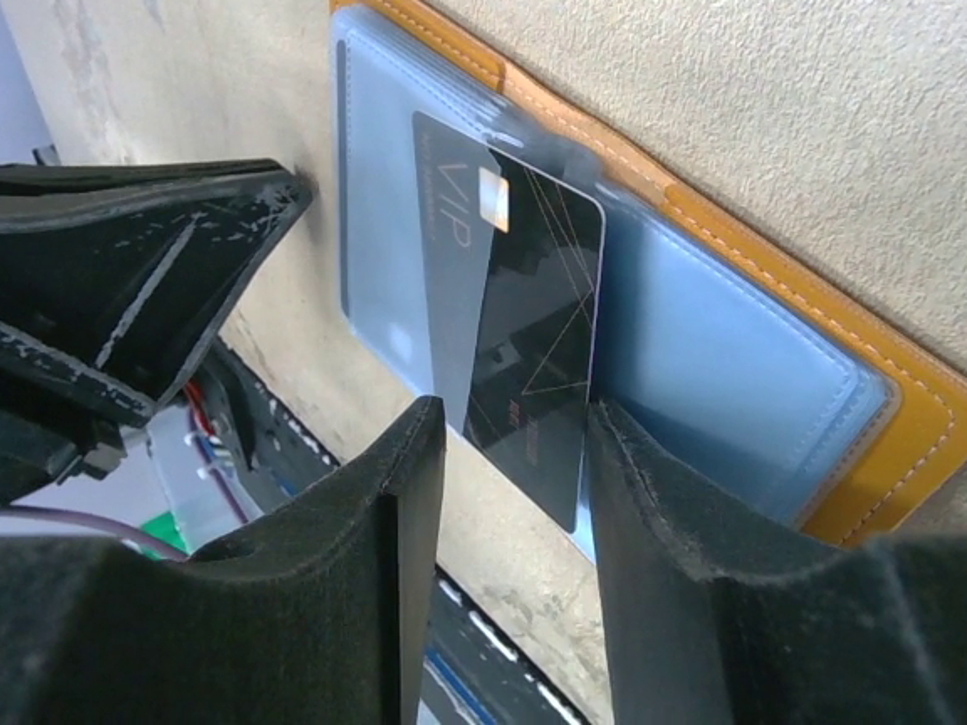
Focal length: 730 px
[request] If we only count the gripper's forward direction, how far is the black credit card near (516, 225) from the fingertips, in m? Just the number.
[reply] 0.018
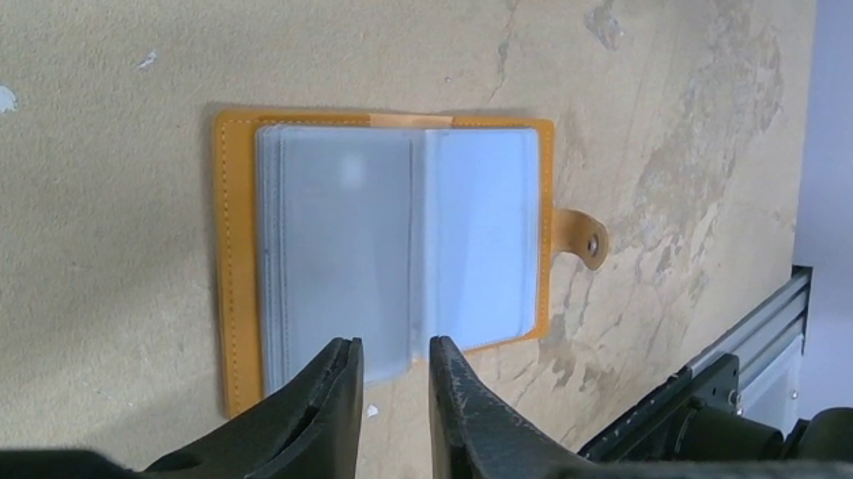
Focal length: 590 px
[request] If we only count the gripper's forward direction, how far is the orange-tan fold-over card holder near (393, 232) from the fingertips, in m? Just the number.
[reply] 0.070
